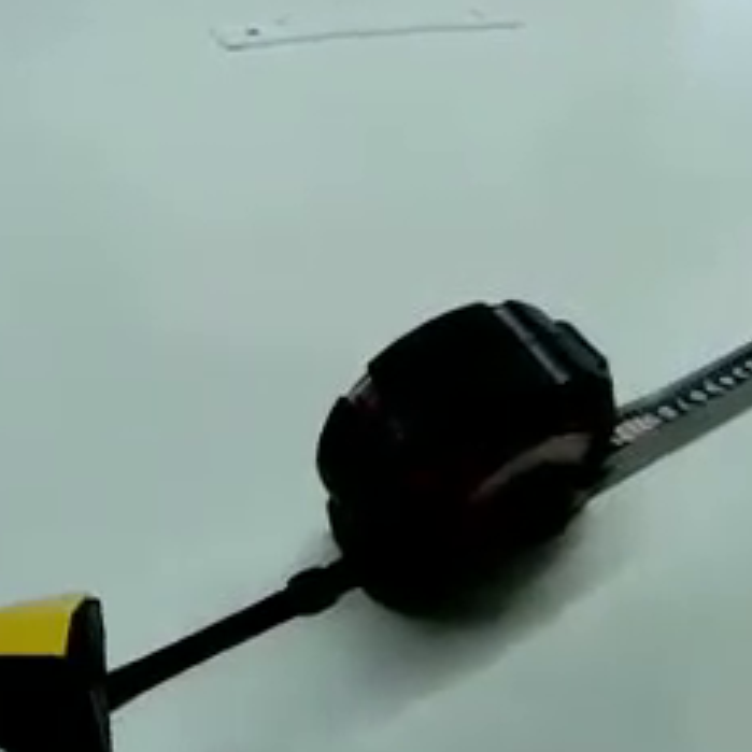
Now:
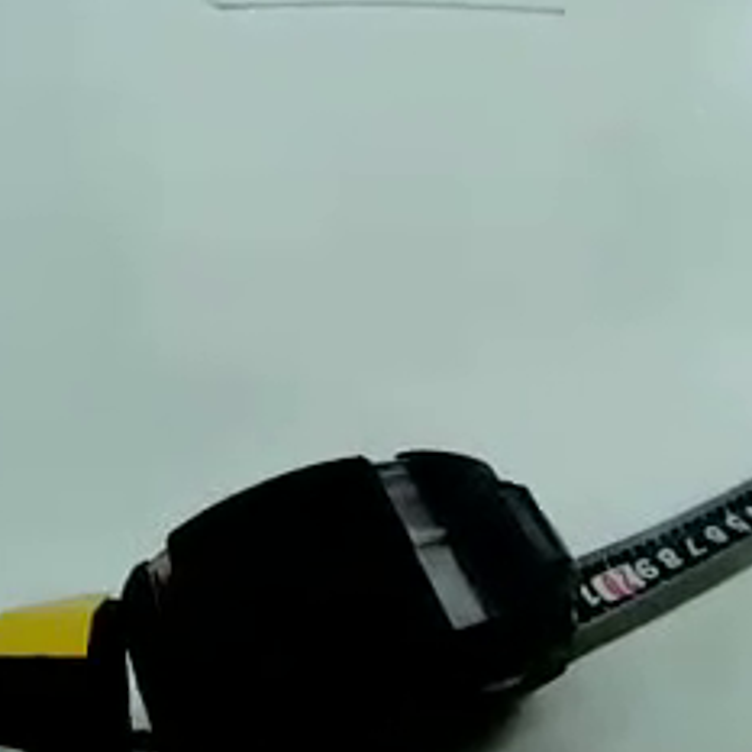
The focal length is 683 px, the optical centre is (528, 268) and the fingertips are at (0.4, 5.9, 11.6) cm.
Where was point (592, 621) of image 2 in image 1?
[619, 455]
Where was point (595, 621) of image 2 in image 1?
[621, 455]
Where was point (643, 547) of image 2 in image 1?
[646, 406]
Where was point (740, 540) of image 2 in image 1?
[719, 398]
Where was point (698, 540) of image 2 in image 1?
[686, 400]
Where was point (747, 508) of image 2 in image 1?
[720, 378]
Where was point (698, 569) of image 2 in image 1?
[691, 418]
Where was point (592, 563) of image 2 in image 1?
[611, 419]
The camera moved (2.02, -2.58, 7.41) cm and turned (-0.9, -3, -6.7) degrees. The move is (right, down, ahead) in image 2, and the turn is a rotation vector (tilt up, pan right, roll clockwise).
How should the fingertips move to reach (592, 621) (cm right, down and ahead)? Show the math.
Same point in image 1: (619, 455)
Lens distortion: too large to triangulate
Depth ≈ 16.6 cm
Right of the camera ≈ 1.7 cm
Down from the camera ≈ 9.5 cm
From the fingertips = (right, down, depth) − fingertips = (1.7, 9.5, 16.6) − (0.4, 5.9, 11.6) = (1.3, 3.6, 5.0) cm
Between the fingers? no
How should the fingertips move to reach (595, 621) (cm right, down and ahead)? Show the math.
Same point in image 1: (621, 455)
Lens distortion: too large to triangulate
Depth ≈ 16.7 cm
Right of the camera ≈ 1.8 cm
Down from the camera ≈ 9.6 cm
From the fingertips = (right, down, depth) − fingertips = (1.8, 9.6, 16.7) − (0.4, 5.9, 11.6) = (1.4, 3.7, 5.1) cm
Between the fingers? no
